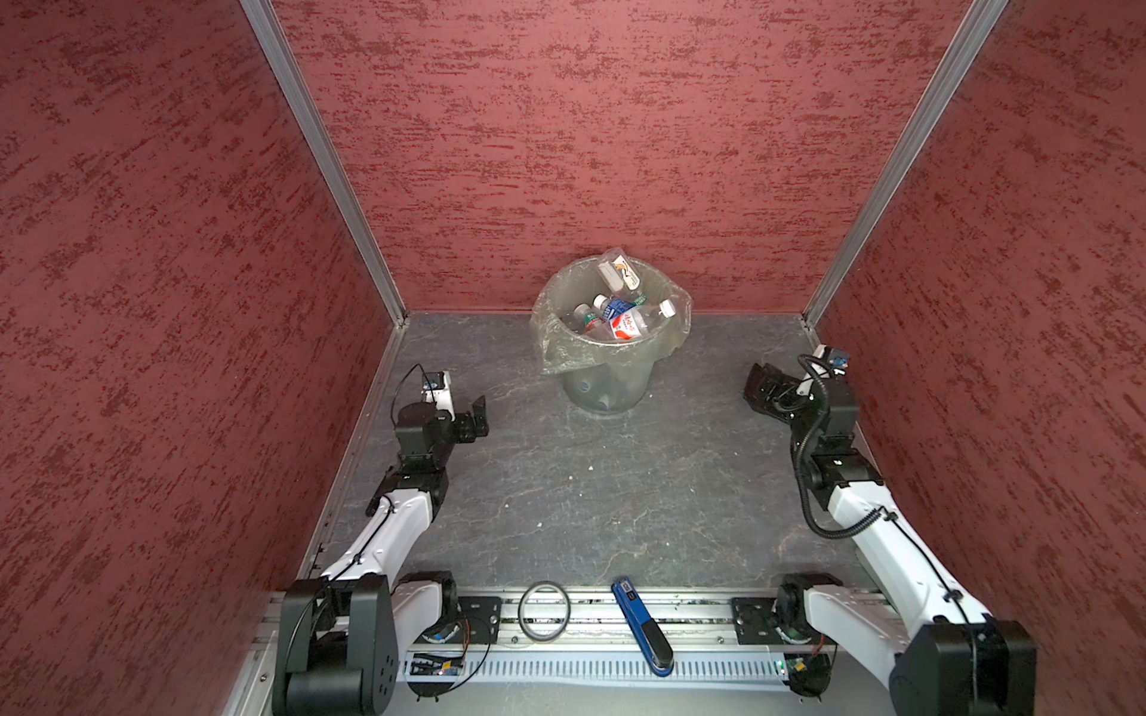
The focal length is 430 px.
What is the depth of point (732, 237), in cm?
106.5
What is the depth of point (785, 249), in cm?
109.7
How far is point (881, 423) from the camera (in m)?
0.984
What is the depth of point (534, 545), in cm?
84.3
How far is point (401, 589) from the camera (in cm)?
62.5
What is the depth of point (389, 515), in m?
0.551
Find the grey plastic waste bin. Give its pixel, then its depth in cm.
(606, 377), 91.6 cm
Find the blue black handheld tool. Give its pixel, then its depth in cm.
(654, 639), 72.5 cm
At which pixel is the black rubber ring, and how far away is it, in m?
(524, 596), 0.772 m
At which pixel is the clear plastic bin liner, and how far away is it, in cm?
(560, 345), 82.0 cm
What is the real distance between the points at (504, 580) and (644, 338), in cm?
52.3
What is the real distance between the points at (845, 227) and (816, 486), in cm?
74.0
